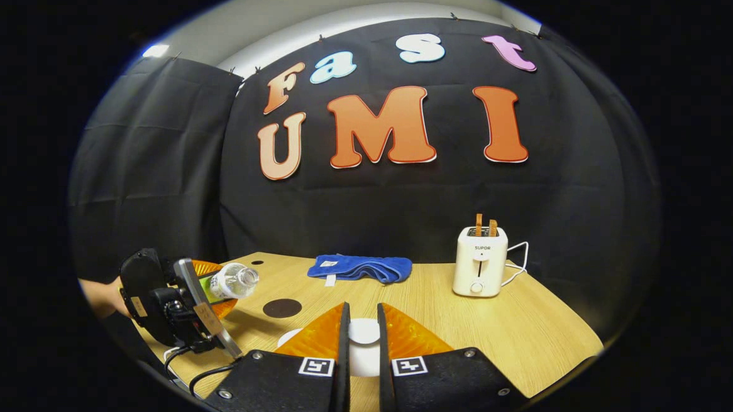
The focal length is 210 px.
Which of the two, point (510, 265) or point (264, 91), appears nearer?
point (510, 265)

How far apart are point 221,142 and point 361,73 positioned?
0.956 m

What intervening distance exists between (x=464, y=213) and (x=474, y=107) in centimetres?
38.9

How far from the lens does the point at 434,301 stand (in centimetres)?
39.6

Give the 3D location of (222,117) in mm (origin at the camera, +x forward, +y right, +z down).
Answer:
(957, -962, -700)

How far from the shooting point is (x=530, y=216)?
46.2 cm

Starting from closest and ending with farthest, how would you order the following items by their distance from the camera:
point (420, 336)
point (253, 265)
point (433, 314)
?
1. point (420, 336)
2. point (433, 314)
3. point (253, 265)

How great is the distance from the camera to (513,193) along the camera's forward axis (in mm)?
482

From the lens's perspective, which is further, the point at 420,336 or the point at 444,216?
the point at 444,216

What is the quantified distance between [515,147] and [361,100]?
562 mm

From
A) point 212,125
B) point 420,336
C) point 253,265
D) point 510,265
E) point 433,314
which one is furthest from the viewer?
point 212,125

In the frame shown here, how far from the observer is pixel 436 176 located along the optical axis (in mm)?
579

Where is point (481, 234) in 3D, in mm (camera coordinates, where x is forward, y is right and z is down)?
(456, 303, 81)

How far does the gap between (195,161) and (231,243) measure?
0.589m

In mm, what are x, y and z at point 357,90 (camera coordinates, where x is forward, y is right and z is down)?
(667, -32, -522)

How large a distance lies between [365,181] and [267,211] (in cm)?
48.7

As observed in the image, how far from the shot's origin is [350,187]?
2.273ft

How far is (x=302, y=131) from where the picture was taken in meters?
0.757

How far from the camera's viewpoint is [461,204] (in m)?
0.564

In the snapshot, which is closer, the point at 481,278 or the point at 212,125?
the point at 481,278

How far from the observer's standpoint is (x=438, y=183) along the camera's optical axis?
58.1cm

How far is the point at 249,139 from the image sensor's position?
900 millimetres

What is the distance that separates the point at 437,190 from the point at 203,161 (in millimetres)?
1200
